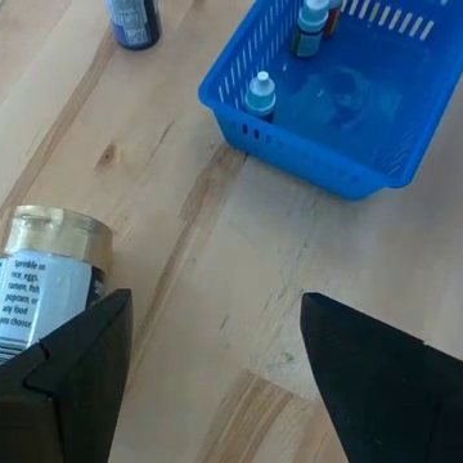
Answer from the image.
gripper to the gold-lidded tin at <45, 277>: go left or go right? left
